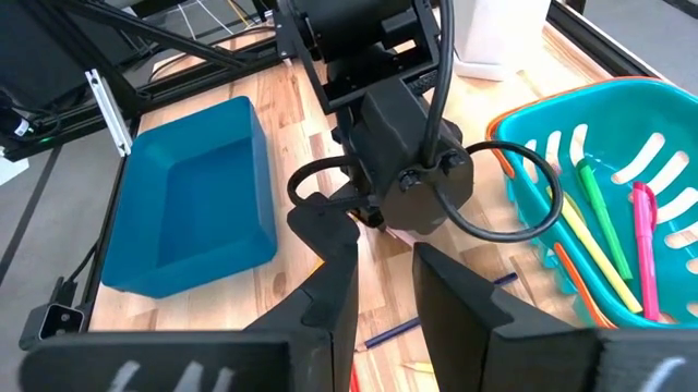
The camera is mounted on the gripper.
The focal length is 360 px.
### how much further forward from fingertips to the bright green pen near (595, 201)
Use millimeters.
Around 239 millimeters to go.

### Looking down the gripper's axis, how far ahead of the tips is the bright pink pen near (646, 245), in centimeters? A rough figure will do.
19 centimeters ahead.

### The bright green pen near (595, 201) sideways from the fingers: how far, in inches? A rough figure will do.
It comes to 9 inches to the right.

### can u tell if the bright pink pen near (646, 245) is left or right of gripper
Right, as far as I can tell.

